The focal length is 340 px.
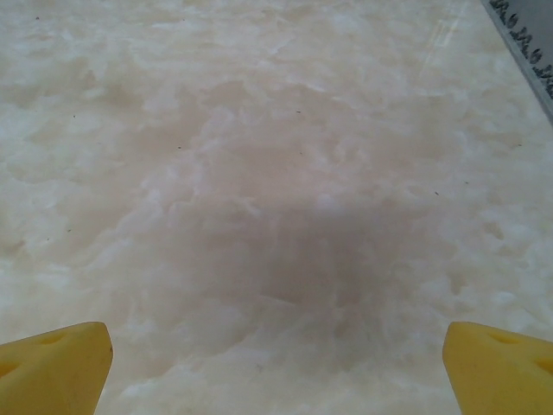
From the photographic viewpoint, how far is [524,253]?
0.213 meters

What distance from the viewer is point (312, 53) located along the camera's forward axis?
0.294 metres

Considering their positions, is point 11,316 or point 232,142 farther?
point 232,142

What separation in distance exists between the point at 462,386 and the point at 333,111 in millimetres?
216

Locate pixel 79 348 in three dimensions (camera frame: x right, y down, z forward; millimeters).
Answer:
(-47, 33, 80)

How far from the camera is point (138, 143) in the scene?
24.3cm

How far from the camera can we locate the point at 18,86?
0.266 meters

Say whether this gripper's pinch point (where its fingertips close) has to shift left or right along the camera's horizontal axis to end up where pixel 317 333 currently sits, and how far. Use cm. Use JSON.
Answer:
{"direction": "right", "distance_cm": 2.2}

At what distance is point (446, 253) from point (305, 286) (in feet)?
0.301

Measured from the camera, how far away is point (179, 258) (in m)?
0.204

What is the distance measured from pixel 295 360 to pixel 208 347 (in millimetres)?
47

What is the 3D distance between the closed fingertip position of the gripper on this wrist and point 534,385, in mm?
57

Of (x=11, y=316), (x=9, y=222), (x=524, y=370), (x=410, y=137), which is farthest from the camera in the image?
(x=410, y=137)

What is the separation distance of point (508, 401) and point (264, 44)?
29.9 cm

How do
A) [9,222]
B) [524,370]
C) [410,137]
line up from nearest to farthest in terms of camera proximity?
1. [524,370]
2. [9,222]
3. [410,137]

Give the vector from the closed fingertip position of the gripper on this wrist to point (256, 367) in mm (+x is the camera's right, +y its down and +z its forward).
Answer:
(-11, 47, 85)

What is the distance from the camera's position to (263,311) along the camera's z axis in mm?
192

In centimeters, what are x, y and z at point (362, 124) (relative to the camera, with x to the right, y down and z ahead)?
(6.5, -6.5, 25.8)

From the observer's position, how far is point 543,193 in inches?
9.23

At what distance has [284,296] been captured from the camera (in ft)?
0.643

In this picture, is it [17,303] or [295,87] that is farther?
[295,87]

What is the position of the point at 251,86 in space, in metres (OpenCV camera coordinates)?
(-0.021, -0.101, 0.273)

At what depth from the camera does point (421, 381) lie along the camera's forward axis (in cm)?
17.7

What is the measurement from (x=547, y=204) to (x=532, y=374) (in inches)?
8.58

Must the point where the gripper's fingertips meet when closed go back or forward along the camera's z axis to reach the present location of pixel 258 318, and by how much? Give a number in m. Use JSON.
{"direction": "forward", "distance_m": 0.096}

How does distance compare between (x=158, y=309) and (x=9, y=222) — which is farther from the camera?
(x=9, y=222)

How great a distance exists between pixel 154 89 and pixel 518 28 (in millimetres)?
395
